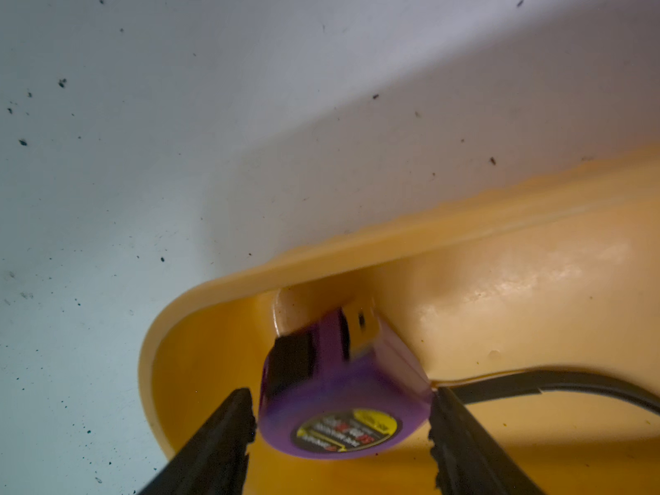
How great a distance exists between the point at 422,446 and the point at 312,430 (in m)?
0.086

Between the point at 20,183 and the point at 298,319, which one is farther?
the point at 20,183

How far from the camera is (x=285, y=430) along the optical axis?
0.106 m

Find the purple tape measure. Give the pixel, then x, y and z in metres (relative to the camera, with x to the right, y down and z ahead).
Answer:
[337,398], at (0.003, 0.050, 0.098)

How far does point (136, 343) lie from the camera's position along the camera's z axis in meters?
0.191

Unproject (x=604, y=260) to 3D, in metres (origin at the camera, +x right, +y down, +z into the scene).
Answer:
(0.107, 0.005, 0.103)

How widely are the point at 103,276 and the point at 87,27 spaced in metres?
0.124

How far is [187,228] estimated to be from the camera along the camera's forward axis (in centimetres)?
15.0

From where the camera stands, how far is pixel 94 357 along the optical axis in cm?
20.8

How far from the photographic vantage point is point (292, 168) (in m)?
0.124

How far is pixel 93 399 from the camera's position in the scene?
8.91 inches

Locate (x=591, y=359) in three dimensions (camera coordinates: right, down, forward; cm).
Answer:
(11.4, 4.6, 11.6)

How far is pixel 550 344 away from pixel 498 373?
0.084 feet

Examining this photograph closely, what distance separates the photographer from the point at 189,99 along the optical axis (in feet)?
0.417

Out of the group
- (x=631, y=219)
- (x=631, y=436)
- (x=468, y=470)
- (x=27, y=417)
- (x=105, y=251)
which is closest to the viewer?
(x=468, y=470)

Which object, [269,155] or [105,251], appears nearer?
[269,155]

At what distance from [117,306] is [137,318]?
0.015 metres

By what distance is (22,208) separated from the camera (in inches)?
6.97
